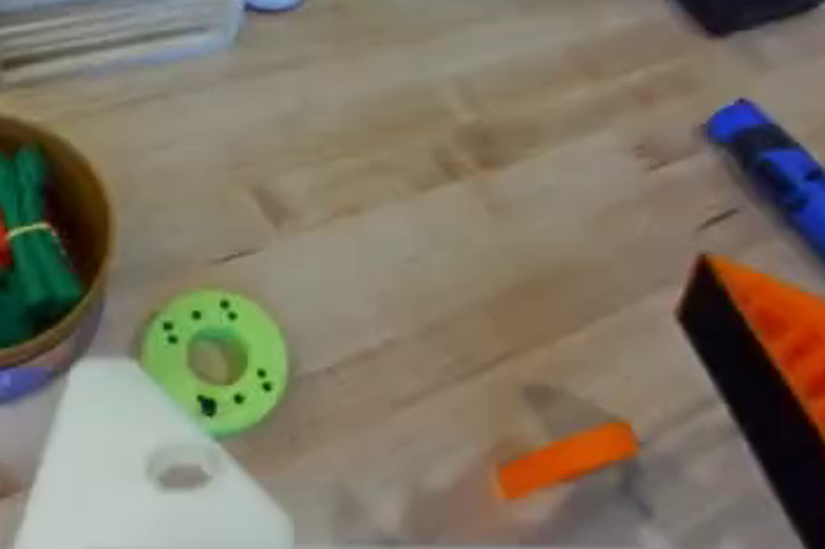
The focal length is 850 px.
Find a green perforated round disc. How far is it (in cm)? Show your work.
Location: (209, 314)
Endpoints: (168, 303), (272, 407)
Size in the image = √((272 - 168)² + (407 - 303)²) = 147 px
Physical size ≈ 8.8 cm
Distance = focal length · physical size / size in the image = 850 · 8.8 / 147 = 50.9 cm
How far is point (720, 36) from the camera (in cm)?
80.2
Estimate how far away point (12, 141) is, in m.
0.458
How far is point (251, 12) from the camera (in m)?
0.665
